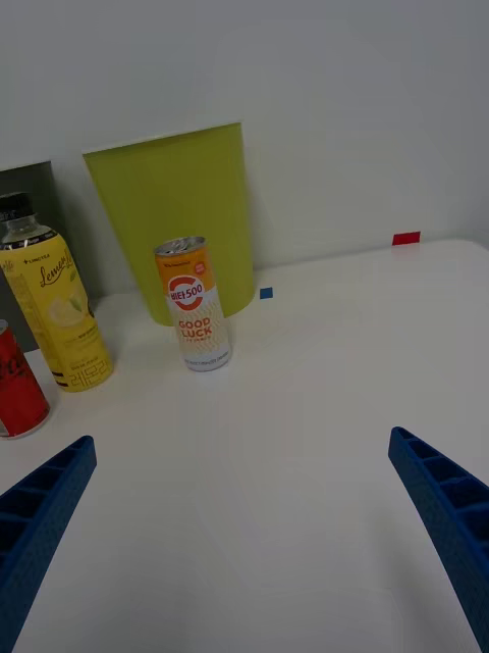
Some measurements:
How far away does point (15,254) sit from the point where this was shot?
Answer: 0.366 metres.
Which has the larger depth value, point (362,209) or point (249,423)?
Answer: Point (362,209).
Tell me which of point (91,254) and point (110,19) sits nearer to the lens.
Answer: Point (110,19).
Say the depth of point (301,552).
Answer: 0.238 metres.
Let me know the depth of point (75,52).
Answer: 0.516 metres.
